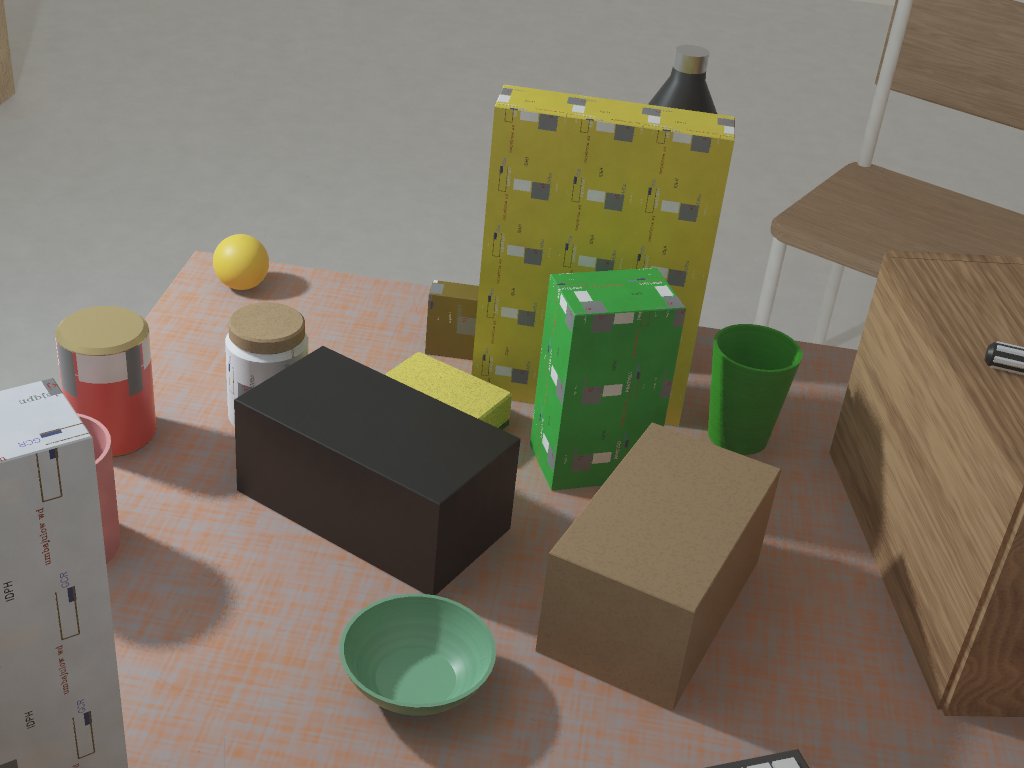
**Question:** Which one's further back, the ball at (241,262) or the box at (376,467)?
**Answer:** the ball

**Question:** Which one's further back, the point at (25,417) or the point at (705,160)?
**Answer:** the point at (705,160)

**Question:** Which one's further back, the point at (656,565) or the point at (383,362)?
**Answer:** the point at (383,362)

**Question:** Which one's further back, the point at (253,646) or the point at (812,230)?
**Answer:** the point at (812,230)

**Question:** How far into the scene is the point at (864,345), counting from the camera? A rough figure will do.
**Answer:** 115 centimeters

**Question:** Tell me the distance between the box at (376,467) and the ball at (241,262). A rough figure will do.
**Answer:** 42 centimeters

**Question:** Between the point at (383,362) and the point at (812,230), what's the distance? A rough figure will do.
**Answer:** 139 centimeters

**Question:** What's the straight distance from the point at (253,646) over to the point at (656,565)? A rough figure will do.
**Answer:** 30 centimeters

